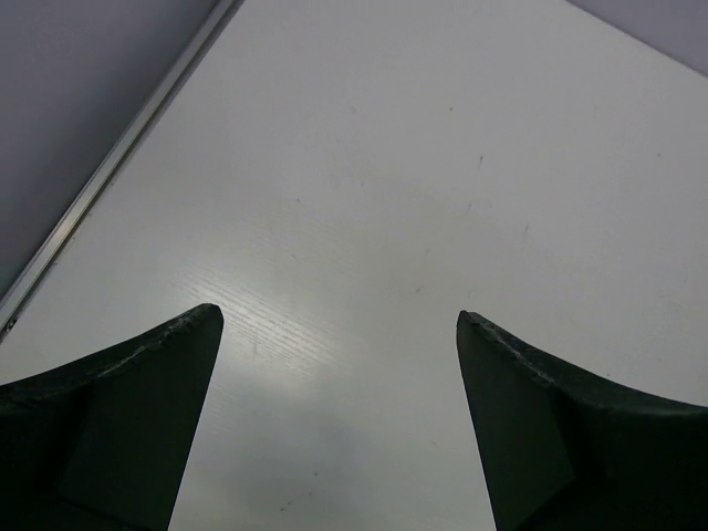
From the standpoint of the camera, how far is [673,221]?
0.472 metres

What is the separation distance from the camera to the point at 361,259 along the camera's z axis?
401 mm

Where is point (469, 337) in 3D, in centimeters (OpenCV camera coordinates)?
(3.5, 2.1, 13.2)

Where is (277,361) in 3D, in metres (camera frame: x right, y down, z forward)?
(-0.065, 0.077, 0.368)

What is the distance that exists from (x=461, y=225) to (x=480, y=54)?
20.5cm

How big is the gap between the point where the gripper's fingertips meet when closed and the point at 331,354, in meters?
0.234

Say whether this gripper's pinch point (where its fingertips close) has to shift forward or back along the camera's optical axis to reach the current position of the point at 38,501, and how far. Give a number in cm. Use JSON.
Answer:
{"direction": "back", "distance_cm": 8.0}

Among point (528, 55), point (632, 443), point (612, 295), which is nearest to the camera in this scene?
point (632, 443)

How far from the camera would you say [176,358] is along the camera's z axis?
0.115 m

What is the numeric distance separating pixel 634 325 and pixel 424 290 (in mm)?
223

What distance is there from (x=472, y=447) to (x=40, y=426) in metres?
0.372

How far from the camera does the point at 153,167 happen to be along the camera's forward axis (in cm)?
38.8

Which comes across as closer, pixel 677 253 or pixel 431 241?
pixel 431 241

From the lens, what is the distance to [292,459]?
1.154ft

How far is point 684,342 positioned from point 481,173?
0.270 meters

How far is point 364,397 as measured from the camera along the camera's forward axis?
373mm

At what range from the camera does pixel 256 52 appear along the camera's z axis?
433mm

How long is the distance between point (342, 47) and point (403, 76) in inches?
2.78

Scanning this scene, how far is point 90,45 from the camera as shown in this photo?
1.175 feet

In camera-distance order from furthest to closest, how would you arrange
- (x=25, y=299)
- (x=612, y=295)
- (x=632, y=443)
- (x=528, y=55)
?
(x=528, y=55)
(x=612, y=295)
(x=25, y=299)
(x=632, y=443)

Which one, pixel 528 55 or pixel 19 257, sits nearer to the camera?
pixel 19 257

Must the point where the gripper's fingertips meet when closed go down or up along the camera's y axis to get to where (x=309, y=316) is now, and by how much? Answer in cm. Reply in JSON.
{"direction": "down", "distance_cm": 2.5}

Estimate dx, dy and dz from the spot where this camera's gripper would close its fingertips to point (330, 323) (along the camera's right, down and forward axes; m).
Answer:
(-0.015, 0.031, 0.233)

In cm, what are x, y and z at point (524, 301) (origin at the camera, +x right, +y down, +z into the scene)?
(16.5, 3.1, 42.0)

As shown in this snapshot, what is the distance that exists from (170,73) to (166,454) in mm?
412

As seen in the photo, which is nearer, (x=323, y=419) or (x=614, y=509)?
(x=614, y=509)

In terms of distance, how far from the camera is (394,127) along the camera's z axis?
0.439 meters
